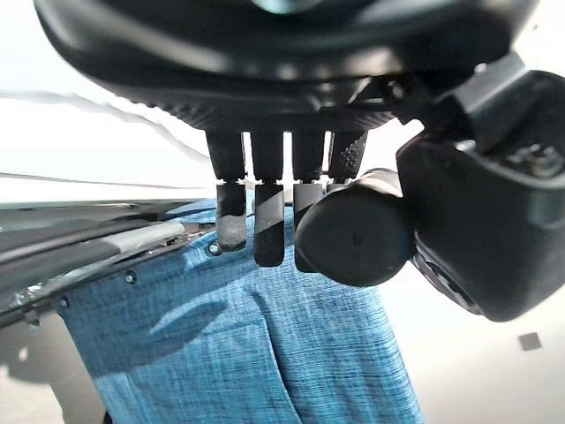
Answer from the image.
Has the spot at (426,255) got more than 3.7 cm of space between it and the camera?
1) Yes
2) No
1)
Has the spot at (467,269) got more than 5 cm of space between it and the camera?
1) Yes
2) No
1)
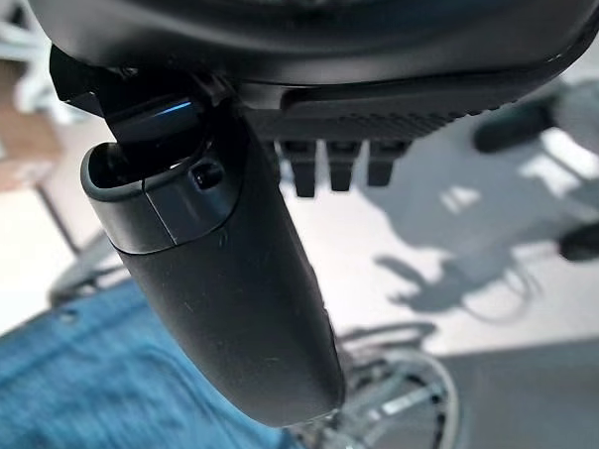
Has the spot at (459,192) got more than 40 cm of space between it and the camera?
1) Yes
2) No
1)
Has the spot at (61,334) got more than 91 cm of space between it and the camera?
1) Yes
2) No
2)
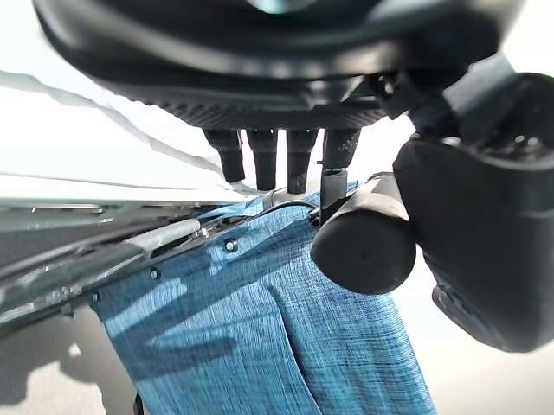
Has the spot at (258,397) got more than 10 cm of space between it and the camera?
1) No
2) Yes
2)
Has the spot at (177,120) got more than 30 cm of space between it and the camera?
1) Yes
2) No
2)
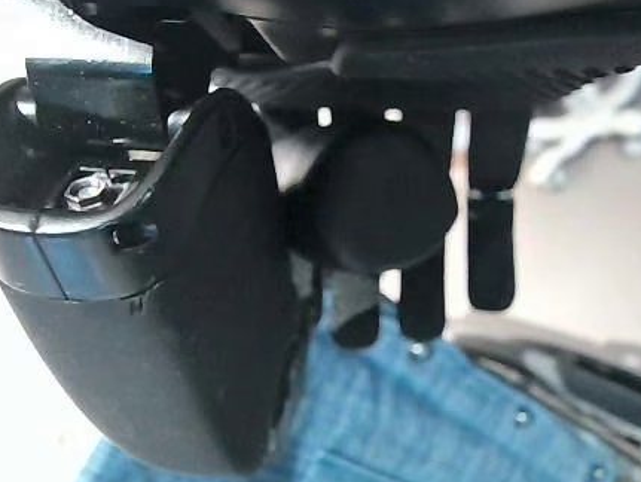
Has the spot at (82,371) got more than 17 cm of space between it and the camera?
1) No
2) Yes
1)
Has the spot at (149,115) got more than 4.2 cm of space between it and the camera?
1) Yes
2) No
1)
